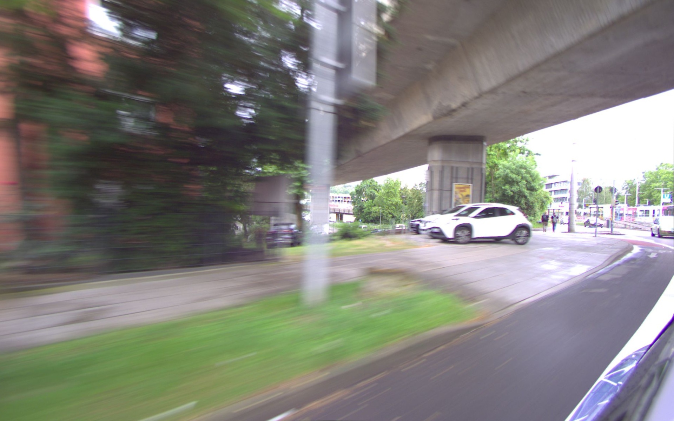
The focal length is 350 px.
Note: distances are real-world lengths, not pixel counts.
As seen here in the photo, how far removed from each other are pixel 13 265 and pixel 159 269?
9.41 feet

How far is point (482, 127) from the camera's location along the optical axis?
2194 cm

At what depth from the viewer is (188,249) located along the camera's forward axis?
7.07 metres

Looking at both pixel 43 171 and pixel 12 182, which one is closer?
pixel 43 171

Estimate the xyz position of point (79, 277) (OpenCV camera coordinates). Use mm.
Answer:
(-4879, 1315, 6726)

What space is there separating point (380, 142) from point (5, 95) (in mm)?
23617

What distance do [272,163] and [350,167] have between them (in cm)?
3687

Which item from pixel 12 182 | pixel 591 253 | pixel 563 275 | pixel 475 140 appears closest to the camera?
pixel 12 182

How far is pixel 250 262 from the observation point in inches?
305

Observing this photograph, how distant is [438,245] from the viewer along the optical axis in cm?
1201

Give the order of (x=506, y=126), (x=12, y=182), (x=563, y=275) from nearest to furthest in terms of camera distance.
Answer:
(x=12, y=182), (x=563, y=275), (x=506, y=126)

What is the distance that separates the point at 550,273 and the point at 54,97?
34.2 feet

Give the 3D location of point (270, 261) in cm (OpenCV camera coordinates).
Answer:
(-144, 121, 805)

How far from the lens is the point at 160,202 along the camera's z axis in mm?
6484

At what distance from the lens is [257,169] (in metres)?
7.53

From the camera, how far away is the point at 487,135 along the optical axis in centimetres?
2426

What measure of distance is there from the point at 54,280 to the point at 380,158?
3225 centimetres

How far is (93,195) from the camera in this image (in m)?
6.25

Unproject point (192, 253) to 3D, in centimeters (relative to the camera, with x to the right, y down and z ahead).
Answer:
(-291, 94, 726)

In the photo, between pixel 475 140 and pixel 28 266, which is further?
pixel 475 140

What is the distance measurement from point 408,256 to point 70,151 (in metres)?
7.43

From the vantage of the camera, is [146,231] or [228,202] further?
[228,202]

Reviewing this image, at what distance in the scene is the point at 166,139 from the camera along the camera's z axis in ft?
20.5
